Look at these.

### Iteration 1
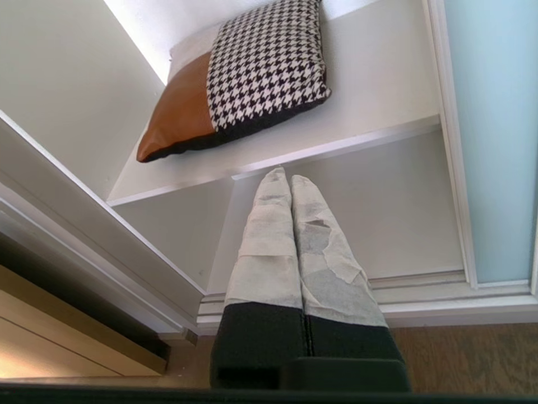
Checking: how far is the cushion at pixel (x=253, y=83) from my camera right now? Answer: about 0.669 m
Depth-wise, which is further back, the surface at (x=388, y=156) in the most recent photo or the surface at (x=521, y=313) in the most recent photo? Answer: the surface at (x=388, y=156) in the most recent photo
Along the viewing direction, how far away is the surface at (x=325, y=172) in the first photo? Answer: about 1.240 m

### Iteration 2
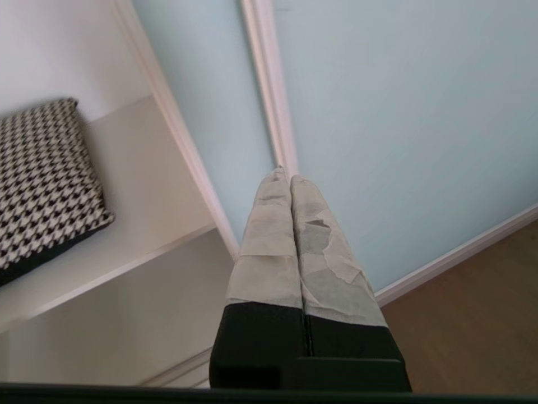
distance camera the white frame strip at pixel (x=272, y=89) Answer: about 0.387 m

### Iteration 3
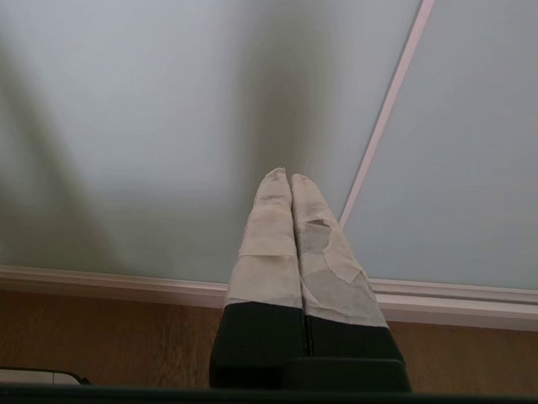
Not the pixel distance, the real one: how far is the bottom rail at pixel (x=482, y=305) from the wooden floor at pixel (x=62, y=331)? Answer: about 0.947 m
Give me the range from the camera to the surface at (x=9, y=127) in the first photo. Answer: about 0.682 m
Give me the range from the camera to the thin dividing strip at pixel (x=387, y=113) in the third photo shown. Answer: about 0.463 m

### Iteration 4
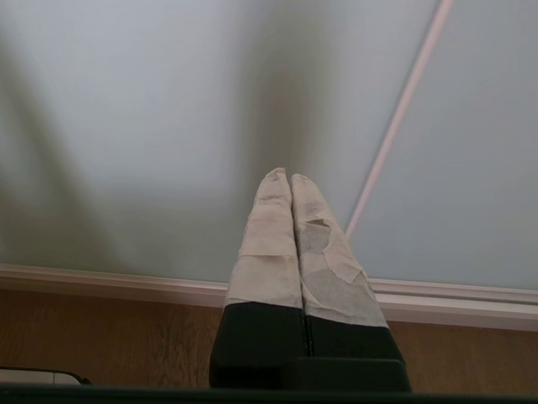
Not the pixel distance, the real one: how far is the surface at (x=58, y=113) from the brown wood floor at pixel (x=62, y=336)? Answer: about 0.536 m
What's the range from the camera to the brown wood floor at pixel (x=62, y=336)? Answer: about 0.762 m
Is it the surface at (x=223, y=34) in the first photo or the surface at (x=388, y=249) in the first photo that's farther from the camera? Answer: the surface at (x=388, y=249) in the first photo
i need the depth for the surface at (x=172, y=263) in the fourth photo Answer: about 0.768 m
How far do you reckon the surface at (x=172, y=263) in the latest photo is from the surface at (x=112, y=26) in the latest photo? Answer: about 0.507 m
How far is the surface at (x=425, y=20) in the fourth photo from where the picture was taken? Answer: about 0.375 m
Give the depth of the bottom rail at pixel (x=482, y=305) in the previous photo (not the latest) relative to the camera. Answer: about 0.837 m
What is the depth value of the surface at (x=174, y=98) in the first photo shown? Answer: about 0.755 m
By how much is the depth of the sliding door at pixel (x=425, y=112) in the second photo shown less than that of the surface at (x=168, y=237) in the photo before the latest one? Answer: 0.135 m
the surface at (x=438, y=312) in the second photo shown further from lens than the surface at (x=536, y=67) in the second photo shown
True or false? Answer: true
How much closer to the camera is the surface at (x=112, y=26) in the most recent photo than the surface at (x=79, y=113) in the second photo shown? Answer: 0.480 m
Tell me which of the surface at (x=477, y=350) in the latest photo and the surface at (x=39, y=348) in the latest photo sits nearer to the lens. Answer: the surface at (x=39, y=348) in the latest photo
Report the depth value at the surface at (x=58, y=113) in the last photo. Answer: about 0.464 m
